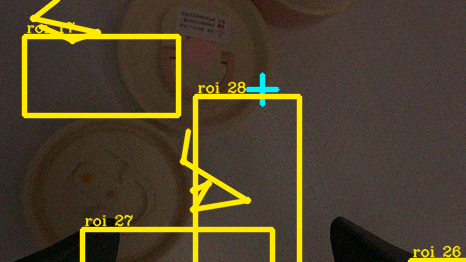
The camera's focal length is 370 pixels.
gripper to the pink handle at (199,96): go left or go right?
left

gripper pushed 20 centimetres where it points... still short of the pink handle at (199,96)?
no

